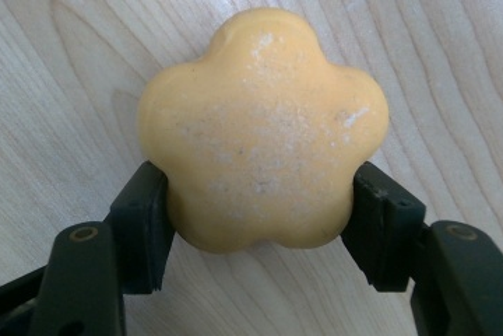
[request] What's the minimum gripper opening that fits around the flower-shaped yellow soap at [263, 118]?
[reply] Maybe 6.0 centimeters.
